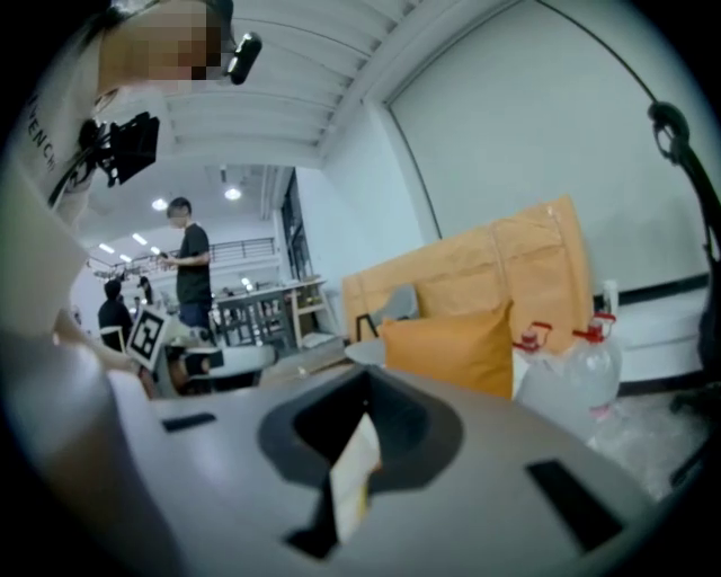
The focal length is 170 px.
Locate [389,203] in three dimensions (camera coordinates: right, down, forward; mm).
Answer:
(201, -639, 1291)

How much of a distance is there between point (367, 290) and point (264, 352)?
1.458 metres

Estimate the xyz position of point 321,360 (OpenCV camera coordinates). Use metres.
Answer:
(-0.429, 0.782, 1.585)

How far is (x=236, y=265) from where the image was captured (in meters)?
5.373

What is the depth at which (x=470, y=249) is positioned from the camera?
0.811 meters

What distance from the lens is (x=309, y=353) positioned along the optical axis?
1715mm

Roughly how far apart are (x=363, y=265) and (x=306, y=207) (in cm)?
192.0

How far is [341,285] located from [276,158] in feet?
5.995

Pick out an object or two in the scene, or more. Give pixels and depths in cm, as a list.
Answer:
- cushion [451,348]: 30.8 cm

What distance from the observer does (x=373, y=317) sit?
4.241ft

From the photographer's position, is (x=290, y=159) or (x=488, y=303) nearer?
(x=488, y=303)

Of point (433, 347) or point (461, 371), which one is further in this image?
point (433, 347)

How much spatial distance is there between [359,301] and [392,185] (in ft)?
3.684

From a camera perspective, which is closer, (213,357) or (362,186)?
(213,357)

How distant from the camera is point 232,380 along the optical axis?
5.04 inches

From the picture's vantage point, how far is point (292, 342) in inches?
76.15

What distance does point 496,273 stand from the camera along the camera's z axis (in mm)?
718

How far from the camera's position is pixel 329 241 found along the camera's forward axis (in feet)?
7.460
